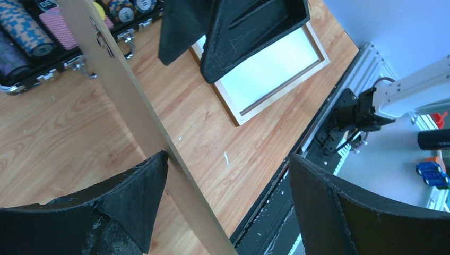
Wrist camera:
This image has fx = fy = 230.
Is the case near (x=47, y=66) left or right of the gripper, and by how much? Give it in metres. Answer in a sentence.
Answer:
Centering the tool tip on the case near (x=47, y=66) calls for a sideways translation of 0.274 m left.
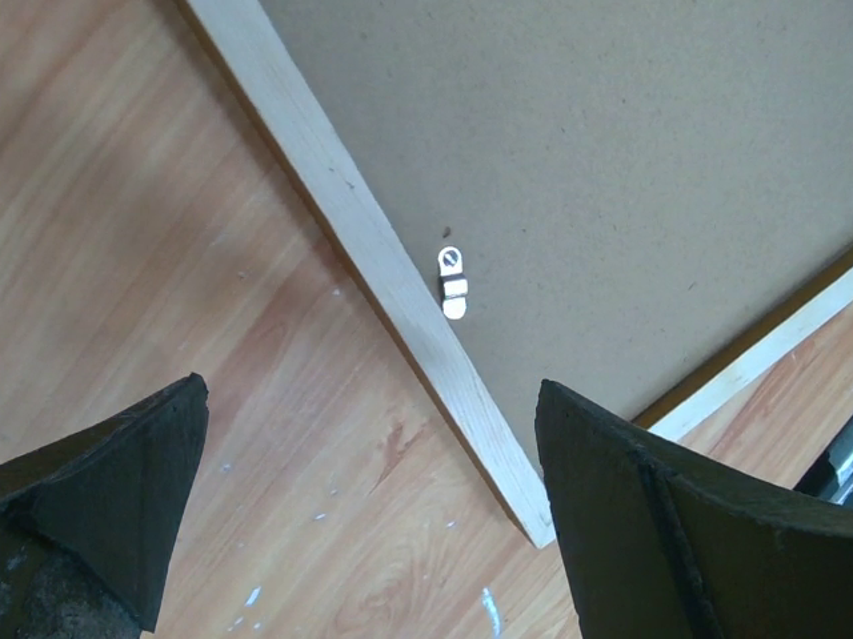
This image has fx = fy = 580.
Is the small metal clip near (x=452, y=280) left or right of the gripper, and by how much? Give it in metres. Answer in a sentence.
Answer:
Centering the tool tip on the small metal clip near (x=452, y=280) calls for a sideways translation of 0.026 m right.
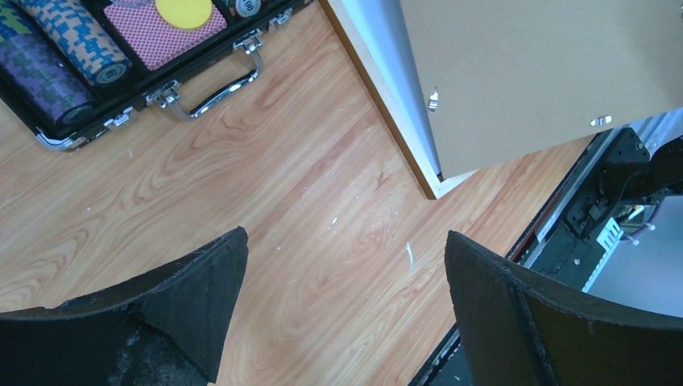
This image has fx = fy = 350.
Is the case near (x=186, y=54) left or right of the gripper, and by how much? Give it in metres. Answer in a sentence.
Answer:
Centering the tool tip on the case calls for a sideways translation of 0.148 m left.
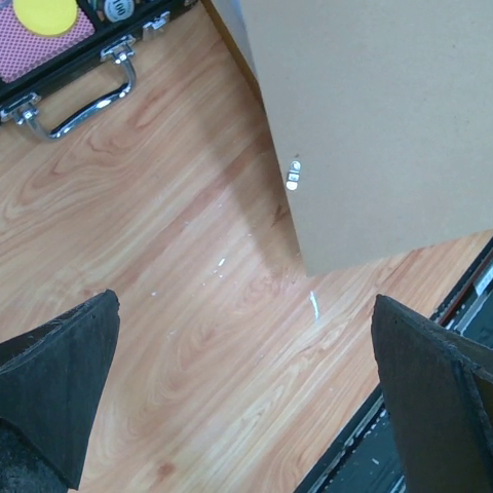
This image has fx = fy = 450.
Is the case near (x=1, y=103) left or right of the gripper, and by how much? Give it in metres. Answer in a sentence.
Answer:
Centering the tool tip on the case near (x=1, y=103) calls for a sideways translation of 0.193 m left.
